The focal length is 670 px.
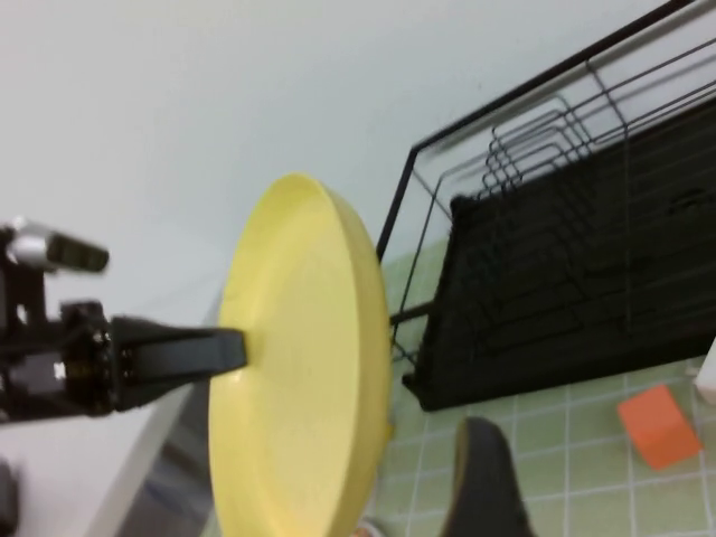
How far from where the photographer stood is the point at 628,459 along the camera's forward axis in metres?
0.492

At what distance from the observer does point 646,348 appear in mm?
526

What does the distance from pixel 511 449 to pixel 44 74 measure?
2.464 ft

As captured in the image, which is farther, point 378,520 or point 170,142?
point 170,142

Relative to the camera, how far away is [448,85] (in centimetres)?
74.4

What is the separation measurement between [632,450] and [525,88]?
0.391 m

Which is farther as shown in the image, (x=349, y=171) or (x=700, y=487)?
(x=349, y=171)

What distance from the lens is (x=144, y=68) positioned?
0.842m

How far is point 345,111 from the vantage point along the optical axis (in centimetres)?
79.9

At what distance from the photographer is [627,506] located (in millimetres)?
470

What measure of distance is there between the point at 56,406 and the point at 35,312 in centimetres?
5.8

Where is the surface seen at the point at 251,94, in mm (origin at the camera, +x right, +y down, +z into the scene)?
(-118, -222, 819)

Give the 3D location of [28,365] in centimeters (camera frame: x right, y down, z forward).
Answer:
(-16.4, 4.5, 34.7)

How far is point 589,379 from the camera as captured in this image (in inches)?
22.05

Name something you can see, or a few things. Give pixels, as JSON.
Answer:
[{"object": "rack", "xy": [582, 257]}, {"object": "plate", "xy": [297, 369]}]

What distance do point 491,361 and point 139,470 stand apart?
53.0cm

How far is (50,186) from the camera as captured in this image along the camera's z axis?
1.038 m
